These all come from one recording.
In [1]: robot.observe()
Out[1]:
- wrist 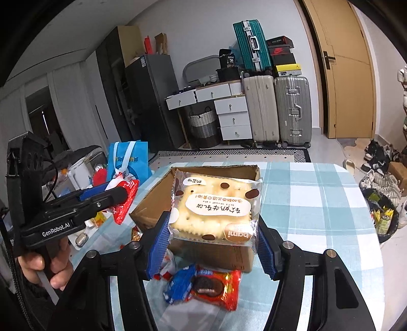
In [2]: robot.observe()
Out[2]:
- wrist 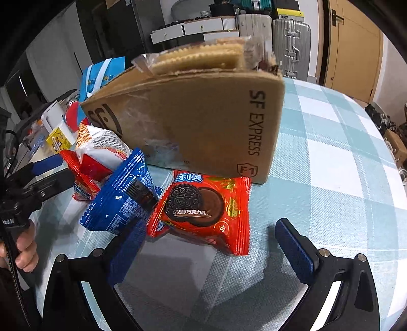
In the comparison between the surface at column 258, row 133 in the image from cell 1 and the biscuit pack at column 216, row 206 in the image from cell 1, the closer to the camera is the biscuit pack at column 216, row 206 in the image from cell 1.
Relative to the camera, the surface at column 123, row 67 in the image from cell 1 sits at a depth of 1.70 metres.
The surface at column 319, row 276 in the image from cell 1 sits 0.05 metres from the camera.
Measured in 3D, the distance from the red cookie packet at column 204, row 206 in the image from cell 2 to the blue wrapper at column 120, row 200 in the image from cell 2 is 0.06 metres.
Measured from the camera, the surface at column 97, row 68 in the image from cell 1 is 1.77 metres away.
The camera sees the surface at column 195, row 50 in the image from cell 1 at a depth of 1.65 metres.
